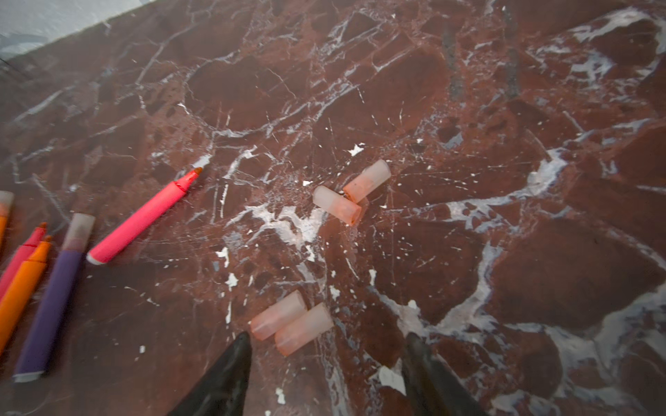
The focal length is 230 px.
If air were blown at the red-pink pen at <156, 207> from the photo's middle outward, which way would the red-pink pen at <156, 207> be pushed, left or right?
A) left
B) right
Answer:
A)
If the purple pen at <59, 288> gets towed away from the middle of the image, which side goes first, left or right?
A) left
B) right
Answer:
A)
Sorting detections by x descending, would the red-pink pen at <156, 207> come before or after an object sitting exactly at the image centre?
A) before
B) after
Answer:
B)
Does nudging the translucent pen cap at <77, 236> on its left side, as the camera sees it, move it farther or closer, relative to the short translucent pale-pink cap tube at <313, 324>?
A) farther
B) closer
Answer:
B)
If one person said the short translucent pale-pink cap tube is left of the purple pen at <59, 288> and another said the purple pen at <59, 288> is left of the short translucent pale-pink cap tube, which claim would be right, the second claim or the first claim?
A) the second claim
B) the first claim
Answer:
A)
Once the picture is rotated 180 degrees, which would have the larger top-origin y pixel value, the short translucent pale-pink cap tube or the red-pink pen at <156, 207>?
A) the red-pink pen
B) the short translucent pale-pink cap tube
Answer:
A)
